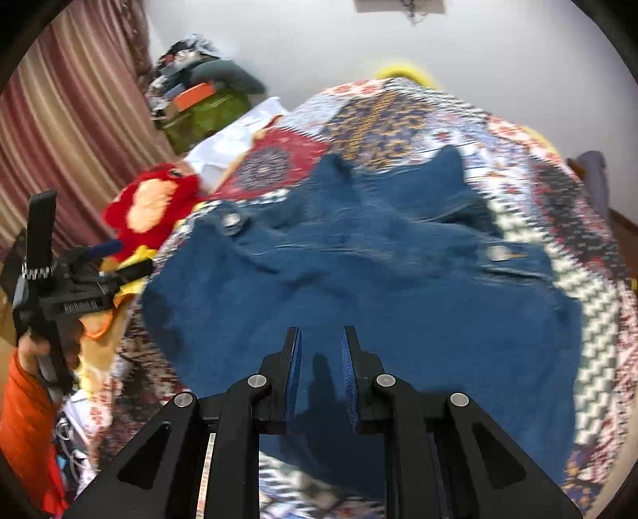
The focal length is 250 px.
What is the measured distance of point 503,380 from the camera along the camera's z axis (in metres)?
0.130

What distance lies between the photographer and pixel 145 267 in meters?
0.187

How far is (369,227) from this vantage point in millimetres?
196

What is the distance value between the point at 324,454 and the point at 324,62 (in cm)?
151.6

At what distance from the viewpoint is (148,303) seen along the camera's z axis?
0.276 metres

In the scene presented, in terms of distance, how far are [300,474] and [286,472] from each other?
0.013 meters

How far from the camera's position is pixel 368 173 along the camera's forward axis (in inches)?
10.22

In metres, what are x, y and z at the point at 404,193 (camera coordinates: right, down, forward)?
(0.081, -0.074, 0.223)

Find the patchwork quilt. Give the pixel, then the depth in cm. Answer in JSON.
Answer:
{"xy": [379, 127], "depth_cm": 38.2}

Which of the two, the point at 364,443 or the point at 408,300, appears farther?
the point at 408,300

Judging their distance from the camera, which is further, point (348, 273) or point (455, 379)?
point (348, 273)

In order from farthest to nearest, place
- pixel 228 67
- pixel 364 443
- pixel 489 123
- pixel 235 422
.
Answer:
pixel 228 67
pixel 489 123
pixel 364 443
pixel 235 422

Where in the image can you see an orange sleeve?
(24, 418)

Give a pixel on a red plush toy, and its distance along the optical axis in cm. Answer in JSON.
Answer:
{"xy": [151, 203], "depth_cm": 46.0}

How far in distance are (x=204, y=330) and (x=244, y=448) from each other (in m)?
0.207

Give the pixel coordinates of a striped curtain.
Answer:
(80, 119)

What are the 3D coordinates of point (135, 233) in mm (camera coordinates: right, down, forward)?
(-429, -82, 441)

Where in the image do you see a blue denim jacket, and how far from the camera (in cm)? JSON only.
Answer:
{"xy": [359, 272], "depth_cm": 19.2}

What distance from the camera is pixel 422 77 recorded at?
2.809 feet

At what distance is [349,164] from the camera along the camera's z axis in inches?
10.68

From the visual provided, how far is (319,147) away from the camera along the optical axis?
420 mm

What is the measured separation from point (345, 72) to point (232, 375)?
1.426 m
